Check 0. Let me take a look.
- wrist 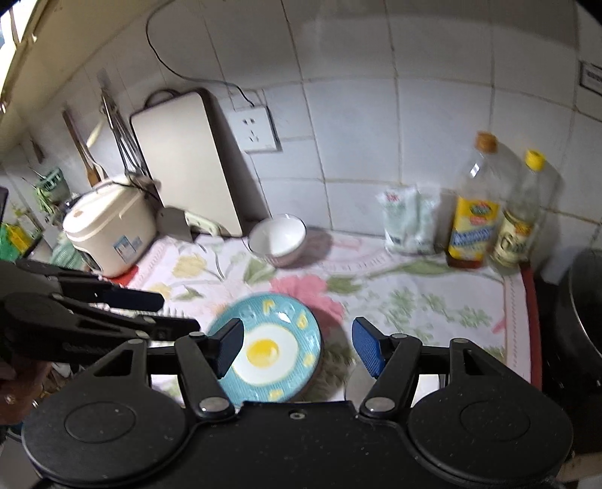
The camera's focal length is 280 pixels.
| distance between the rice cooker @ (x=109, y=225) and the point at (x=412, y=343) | 73.5 cm |
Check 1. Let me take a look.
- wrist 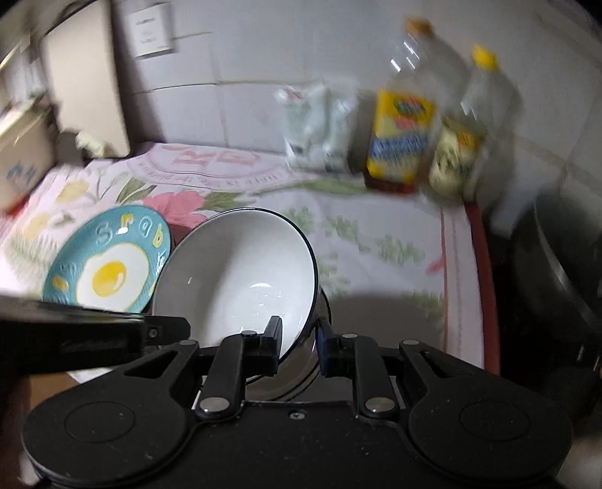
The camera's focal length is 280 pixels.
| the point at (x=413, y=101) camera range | 27.5 cm |
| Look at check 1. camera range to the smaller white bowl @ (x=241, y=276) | 19.2 cm |
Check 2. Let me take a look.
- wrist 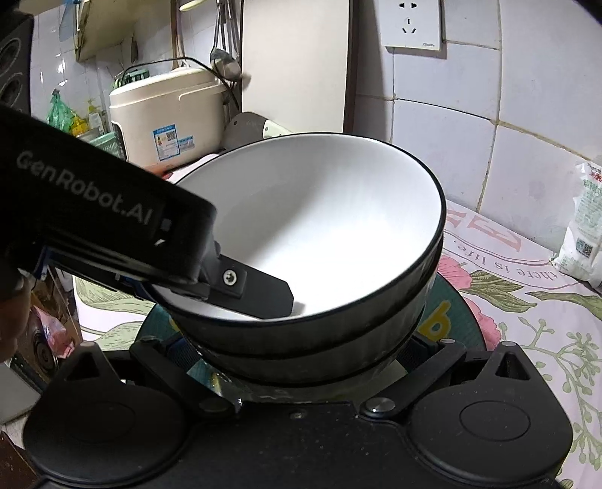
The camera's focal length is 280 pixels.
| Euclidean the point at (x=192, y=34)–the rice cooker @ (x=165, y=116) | 34.0 cm |
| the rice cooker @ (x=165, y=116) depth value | 43.8 cm |
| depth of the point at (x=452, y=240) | 28.5 cm |
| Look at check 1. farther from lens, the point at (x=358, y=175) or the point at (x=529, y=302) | The point at (x=358, y=175) |
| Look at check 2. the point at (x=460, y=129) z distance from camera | 28.8 cm |
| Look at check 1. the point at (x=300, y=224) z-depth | 36.1 cm |
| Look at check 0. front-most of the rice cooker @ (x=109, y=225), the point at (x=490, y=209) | The point at (x=490, y=209) |
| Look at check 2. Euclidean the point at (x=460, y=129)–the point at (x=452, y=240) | 15.0 cm |
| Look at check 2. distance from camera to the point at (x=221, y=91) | 48.8 cm |
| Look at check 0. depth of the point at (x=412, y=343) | 9.0 cm |
